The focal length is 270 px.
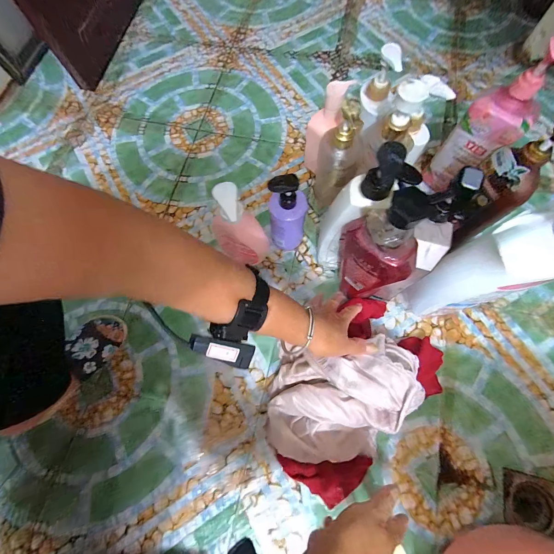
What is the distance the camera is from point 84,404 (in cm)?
45.9

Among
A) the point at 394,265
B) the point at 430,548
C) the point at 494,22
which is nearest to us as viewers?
the point at 394,265

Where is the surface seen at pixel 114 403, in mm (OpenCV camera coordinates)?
(-282, 220, 463)

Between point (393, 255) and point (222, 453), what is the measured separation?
0.41m

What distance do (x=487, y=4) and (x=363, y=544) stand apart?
1.27m

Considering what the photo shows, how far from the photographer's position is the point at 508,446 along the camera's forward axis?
16.77 inches

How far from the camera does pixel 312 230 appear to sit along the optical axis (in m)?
0.55

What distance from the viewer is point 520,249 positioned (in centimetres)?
27.8

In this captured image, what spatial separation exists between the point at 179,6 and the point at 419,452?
145.5cm

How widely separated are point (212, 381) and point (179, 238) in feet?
1.07

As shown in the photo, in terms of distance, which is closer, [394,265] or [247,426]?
[394,265]

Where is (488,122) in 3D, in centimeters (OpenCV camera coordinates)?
(32.2, -23.5, 40.5)

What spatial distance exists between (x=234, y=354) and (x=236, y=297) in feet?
0.24

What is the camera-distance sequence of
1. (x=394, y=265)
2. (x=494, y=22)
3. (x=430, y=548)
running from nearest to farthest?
(x=394, y=265) → (x=430, y=548) → (x=494, y=22)

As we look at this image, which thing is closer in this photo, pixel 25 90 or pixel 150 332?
pixel 150 332

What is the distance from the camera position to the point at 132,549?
15.67 inches

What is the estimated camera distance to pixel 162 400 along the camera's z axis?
467mm

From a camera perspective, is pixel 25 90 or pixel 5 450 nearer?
pixel 5 450

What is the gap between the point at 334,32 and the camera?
2.515 ft

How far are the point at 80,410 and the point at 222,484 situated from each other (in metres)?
0.27

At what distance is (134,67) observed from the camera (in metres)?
0.78

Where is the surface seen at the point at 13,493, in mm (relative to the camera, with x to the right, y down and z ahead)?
(-419, 345, 424)

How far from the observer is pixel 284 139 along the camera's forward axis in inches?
24.90
